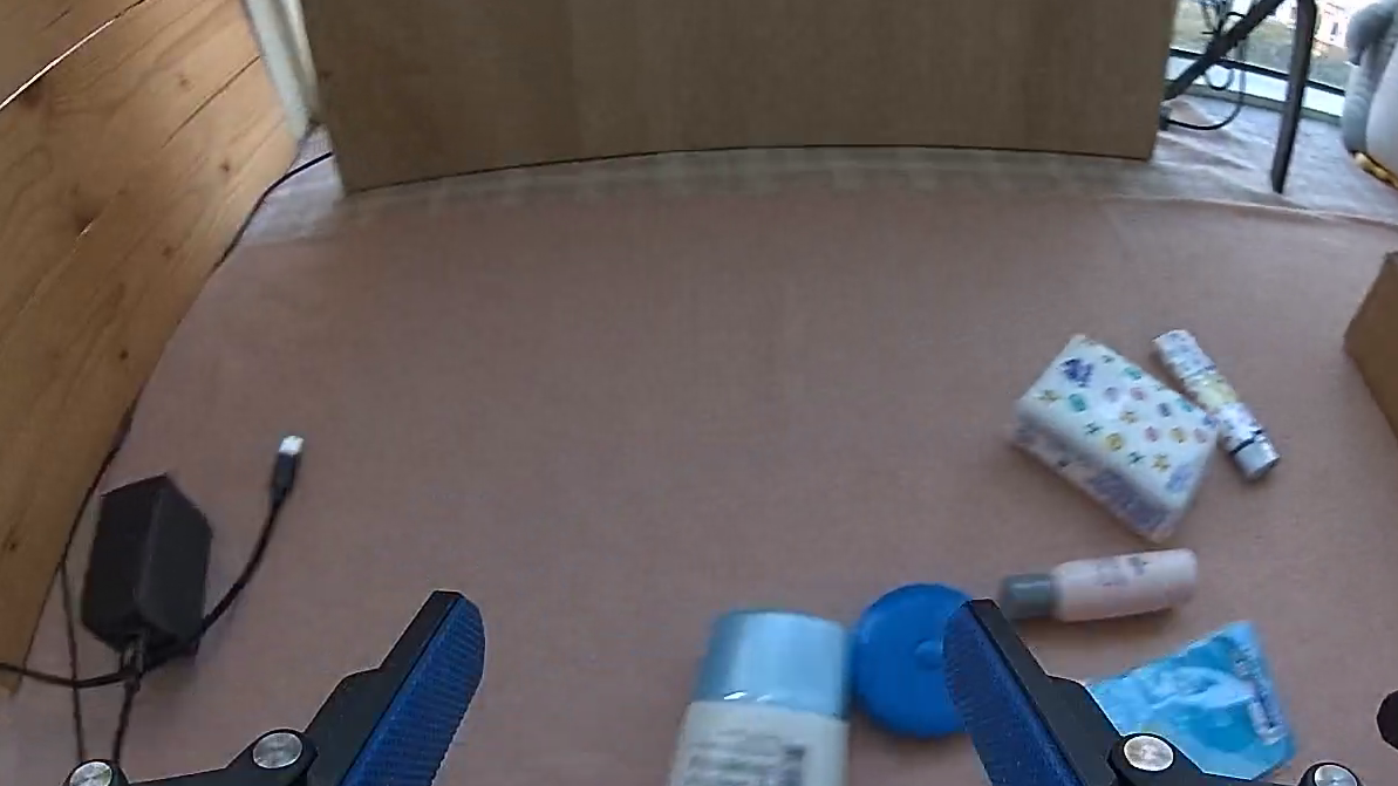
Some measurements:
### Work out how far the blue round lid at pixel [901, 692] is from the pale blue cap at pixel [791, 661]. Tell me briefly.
It's about 3.7 centimeters.

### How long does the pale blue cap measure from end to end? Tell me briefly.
Probably 4.2 centimeters.

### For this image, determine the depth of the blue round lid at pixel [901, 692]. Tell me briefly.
The depth is 19.6 centimeters.

